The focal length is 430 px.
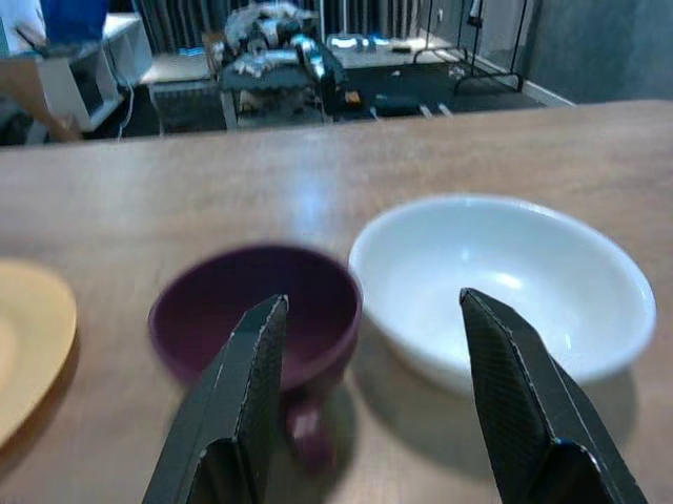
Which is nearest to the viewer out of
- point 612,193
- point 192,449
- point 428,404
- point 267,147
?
point 192,449

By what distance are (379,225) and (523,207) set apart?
9.6 centimetres

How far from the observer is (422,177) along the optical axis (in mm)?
430

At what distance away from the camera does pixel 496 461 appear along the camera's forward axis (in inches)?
3.19

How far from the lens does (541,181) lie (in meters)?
0.419

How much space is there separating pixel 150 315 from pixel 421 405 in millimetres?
135

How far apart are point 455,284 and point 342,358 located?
0.414 ft

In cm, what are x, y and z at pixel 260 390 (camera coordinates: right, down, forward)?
(-1.5, 2.6, 7.8)

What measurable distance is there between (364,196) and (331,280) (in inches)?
7.69

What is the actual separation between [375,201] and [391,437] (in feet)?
0.766

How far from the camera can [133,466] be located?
190 mm

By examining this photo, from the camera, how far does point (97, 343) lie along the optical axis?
249 mm

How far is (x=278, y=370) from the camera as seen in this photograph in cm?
9.3

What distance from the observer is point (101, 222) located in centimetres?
37.0

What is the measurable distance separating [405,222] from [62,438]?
22.0 cm

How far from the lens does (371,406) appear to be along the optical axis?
21.2cm

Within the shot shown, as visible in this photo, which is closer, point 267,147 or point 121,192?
point 121,192

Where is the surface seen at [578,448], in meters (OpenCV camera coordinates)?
(0.036, 0.030, 0.064)

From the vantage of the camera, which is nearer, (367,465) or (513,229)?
(367,465)

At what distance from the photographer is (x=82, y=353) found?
243 millimetres

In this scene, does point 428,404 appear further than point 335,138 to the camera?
No

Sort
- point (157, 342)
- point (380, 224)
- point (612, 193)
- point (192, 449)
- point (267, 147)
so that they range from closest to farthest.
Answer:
point (192, 449), point (157, 342), point (380, 224), point (612, 193), point (267, 147)

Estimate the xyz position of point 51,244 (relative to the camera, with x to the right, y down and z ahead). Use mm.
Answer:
(-233, -5, 340)
